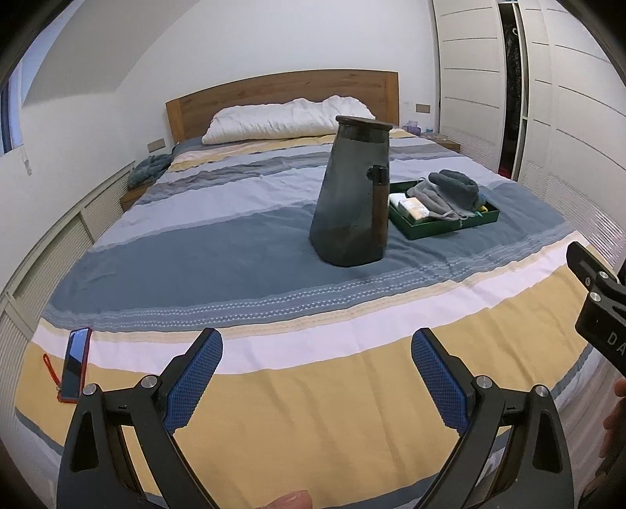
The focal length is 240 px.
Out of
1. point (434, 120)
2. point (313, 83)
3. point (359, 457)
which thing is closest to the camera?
point (359, 457)

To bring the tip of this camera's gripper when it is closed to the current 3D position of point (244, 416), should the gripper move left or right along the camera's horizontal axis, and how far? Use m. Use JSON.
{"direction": "left", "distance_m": 0.076}

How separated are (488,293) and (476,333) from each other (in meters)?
0.092

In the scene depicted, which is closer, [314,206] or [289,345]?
[289,345]

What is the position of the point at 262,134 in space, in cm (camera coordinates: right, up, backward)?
(-29.6, 77.1, -125.3)

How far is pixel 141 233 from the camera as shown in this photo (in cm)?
57.4

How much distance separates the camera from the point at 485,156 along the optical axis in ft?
4.582

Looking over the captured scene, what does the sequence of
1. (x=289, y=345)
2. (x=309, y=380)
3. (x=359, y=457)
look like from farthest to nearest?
(x=289, y=345)
(x=309, y=380)
(x=359, y=457)

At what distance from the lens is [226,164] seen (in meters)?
1.043

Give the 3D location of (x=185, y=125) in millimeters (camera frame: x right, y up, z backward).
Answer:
(-987, 1081, -1444)

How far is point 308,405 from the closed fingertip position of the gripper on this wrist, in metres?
0.154

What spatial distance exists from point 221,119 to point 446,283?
4.980ft

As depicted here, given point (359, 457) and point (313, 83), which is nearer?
point (359, 457)

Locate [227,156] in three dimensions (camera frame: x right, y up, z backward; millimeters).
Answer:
(-477, 605, -1185)

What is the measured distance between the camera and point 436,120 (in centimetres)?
174.2

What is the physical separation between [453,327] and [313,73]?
6.166ft

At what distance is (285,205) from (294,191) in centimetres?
8.7

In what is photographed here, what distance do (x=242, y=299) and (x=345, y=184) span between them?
0.235m

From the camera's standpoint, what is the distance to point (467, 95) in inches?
50.79

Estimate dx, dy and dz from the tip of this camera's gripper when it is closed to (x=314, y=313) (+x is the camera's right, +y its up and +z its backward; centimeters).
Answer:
(0.2, -3.2, -19.9)

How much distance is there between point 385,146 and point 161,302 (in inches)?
17.59

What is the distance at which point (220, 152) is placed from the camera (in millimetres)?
1225

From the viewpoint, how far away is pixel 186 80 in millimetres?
1242

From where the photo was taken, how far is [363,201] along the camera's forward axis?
34.6 centimetres

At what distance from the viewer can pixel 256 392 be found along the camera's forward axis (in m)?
0.245

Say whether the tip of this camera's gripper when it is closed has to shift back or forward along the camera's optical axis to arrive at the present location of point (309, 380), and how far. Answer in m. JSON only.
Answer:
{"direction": "forward", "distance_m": 0.123}
